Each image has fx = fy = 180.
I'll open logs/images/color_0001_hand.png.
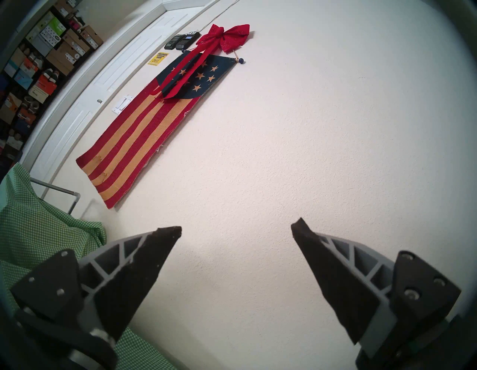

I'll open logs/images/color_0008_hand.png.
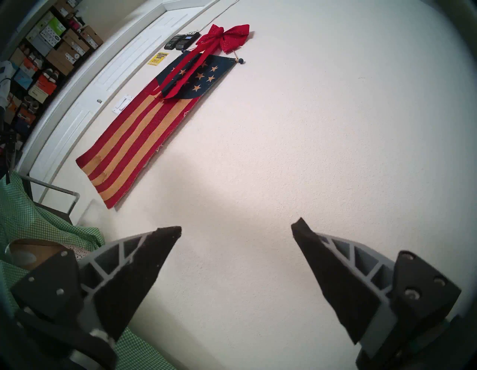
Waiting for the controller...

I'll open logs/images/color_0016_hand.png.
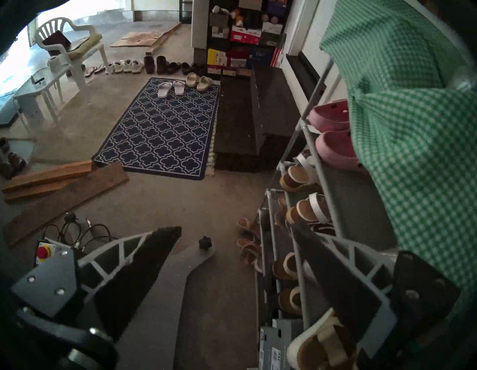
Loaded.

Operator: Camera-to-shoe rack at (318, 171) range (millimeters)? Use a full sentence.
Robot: Judging by eye, the shoe rack at (318, 171) is 377 millimeters from the camera.
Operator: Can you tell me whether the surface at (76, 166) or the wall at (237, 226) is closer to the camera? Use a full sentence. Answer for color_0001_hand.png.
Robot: Between the surface at (76, 166) and the wall at (237, 226), the lens is nearest to the wall at (237, 226).
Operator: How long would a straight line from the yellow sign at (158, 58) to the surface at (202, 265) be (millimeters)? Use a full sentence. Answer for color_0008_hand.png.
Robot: The yellow sign at (158, 58) and the surface at (202, 265) are 1019 millimeters apart.
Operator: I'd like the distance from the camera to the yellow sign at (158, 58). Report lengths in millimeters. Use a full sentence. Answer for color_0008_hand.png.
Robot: Seen from the camera, the yellow sign at (158, 58) lies at a depth of 876 millimeters.
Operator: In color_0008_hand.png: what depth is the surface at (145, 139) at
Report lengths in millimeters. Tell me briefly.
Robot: The depth at the surface at (145, 139) is 642 millimeters.
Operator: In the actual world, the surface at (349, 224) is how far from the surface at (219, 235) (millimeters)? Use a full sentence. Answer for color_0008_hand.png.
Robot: A string stretched from the surface at (349, 224) to the surface at (219, 235) would measure 298 millimeters.
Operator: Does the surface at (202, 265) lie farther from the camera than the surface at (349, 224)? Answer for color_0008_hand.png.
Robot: yes
